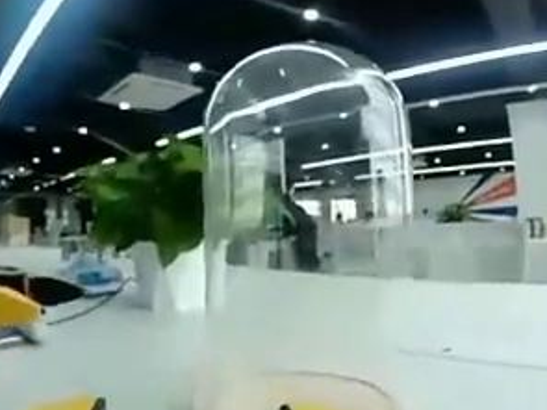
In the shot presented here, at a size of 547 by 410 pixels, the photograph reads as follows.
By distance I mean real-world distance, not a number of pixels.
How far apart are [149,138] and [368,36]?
3.171 m

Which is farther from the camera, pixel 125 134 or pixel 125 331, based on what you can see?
pixel 125 134

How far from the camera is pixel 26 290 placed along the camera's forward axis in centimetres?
29.6

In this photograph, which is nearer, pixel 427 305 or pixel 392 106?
pixel 392 106

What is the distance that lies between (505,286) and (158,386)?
0.810 metres

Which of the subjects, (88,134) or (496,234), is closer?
(496,234)

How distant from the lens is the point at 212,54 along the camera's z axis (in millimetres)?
3860

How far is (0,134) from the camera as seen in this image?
14.800ft

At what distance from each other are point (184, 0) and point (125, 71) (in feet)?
4.539

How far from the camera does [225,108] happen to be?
255mm

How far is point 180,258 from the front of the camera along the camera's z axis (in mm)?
669

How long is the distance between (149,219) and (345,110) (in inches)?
17.26

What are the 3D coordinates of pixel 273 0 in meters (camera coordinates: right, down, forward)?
(0.070, -1.749, 3.057)

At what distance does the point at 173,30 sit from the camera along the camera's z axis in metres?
3.377

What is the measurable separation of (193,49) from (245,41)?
1.780 ft

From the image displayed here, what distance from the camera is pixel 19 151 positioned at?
4.592 meters

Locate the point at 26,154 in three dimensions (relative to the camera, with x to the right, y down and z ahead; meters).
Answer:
(-3.386, -0.732, 4.627)

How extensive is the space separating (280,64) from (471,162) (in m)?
5.433

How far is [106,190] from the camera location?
1.821ft

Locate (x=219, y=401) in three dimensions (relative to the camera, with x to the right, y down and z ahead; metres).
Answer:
(-0.036, 0.152, 0.273)

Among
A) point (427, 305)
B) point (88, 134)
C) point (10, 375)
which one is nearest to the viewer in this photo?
point (10, 375)

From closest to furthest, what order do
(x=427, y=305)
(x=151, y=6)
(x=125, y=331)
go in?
(x=125, y=331)
(x=427, y=305)
(x=151, y=6)

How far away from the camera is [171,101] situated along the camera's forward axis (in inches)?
181.71
